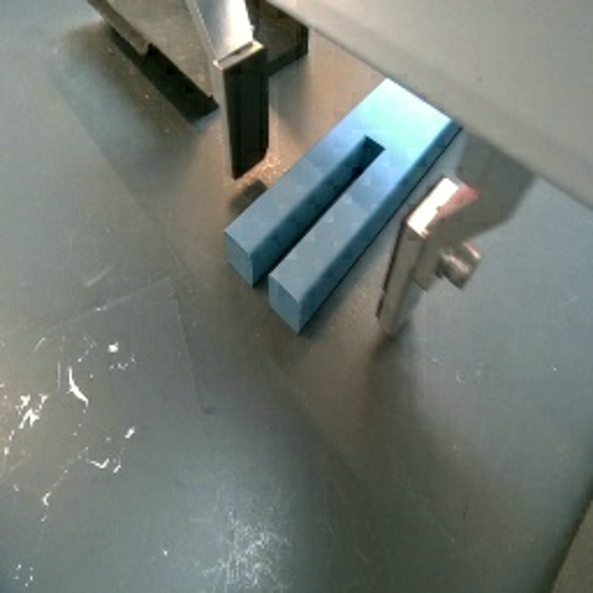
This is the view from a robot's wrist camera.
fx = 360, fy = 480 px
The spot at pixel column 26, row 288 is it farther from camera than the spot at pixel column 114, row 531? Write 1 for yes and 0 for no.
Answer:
1
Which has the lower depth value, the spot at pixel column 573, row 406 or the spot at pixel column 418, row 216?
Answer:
The spot at pixel column 418, row 216
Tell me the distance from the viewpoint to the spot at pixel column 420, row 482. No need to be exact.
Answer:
Approximately 0.11 m
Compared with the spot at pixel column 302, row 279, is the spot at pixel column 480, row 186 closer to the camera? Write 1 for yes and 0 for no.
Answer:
1
